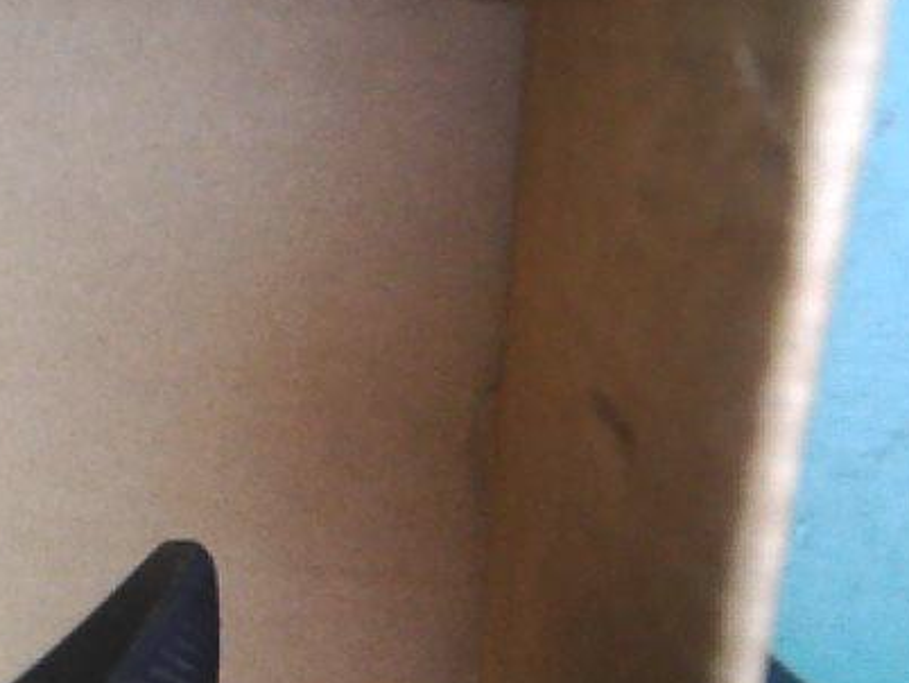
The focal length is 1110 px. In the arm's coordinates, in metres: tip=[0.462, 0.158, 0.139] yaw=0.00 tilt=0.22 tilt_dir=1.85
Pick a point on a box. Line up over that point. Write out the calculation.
Box: at (376, 247)
Where the gripper would land: (424, 487)
Error right in the image ≈ -0.008 m
Error up in the image ≈ 0.037 m
Image right, in the arm's axes = (cos(yaw), sin(yaw)) = (cos(0.00), sin(0.00)) = (1.000, 0.000)
Image up, in the arm's axes = (-sin(yaw), cos(yaw)) = (0.000, 1.000)
Move = error right * image right + error up * image up = -0.008 * (1.000, 0.000) + 0.037 * (0.000, 1.000) = (-0.008, 0.037) m
Goal = tip + move = (0.462, 0.158) + (-0.008, 0.037) = (0.454, 0.195) m
Distance to move = sqrt((-0.008)^2 + 0.037^2) = 0.038 m
Lined up to begin with (within 0.02 m)? 0.038 >= 0.02, so no
